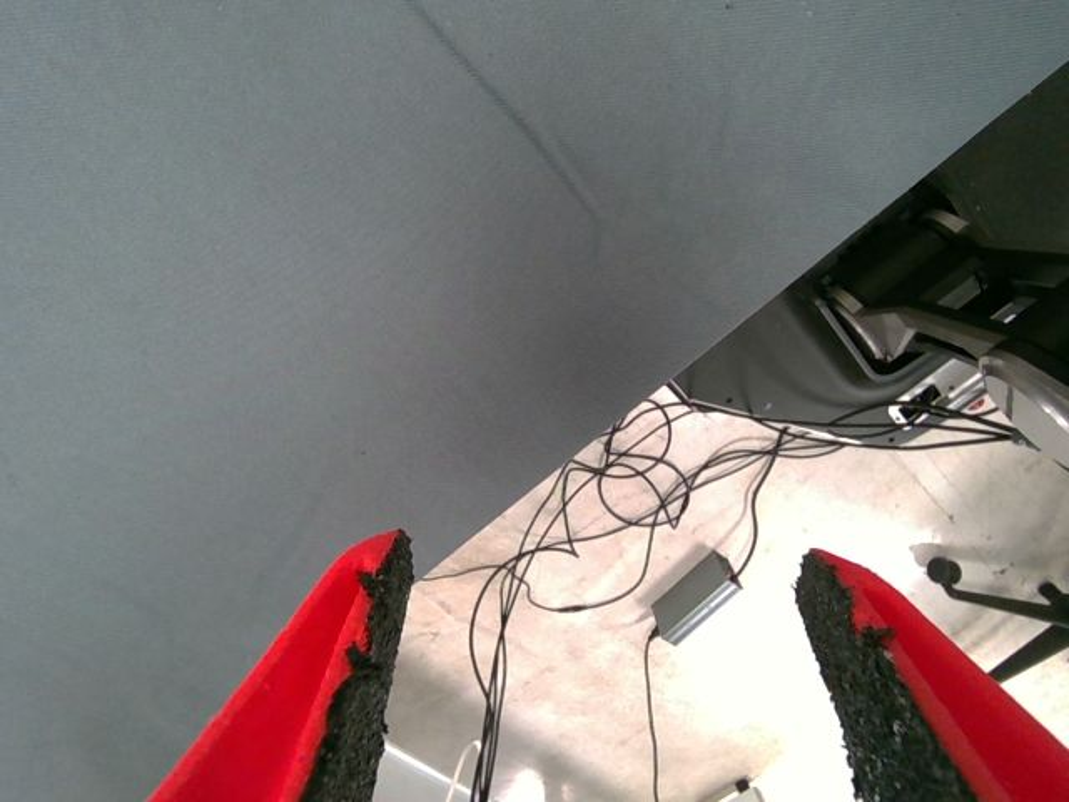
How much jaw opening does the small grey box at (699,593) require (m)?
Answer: Around 0.10 m.
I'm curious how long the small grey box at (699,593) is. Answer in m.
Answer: Around 0.22 m.
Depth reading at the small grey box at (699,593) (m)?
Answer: Around 1.44 m.
